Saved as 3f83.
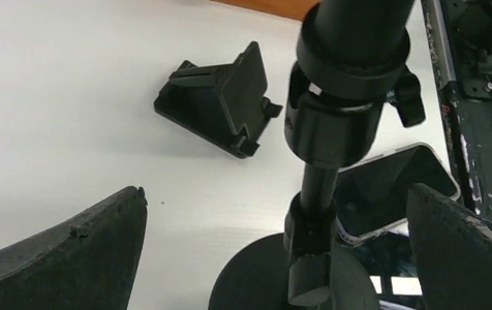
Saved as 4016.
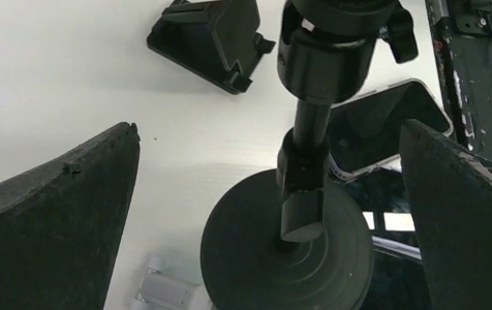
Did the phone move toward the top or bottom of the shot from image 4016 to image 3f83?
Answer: bottom
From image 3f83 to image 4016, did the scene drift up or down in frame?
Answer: up
